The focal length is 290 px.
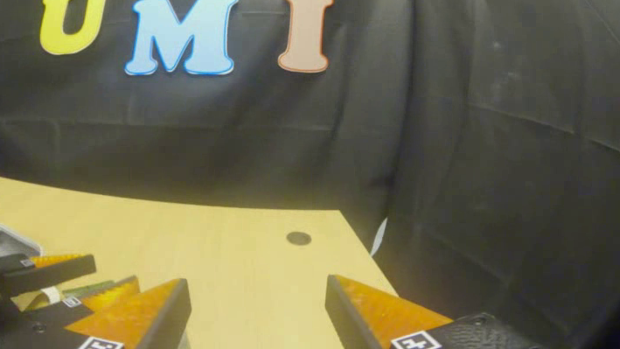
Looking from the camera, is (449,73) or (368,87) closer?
(449,73)

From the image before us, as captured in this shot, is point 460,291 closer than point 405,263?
Yes

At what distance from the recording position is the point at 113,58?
602mm

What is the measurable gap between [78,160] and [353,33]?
0.99 m

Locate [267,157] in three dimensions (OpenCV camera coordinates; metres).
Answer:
(-0.124, -0.055, 0.802)

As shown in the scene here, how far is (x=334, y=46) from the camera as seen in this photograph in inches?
28.76

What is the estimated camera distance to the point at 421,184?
29.38 inches

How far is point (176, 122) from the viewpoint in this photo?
2.340ft

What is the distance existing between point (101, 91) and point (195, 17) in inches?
15.31

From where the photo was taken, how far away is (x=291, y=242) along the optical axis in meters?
0.57

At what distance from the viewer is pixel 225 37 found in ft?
2.16

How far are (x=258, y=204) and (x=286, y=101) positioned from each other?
0.36 meters

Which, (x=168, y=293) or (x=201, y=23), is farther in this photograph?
(x=201, y=23)

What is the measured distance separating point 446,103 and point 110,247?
2.859 feet

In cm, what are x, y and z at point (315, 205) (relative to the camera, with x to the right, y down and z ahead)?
(1.9, 11.1, 88.4)

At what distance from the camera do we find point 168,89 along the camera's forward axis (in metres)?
0.68

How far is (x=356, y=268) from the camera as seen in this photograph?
50.9cm
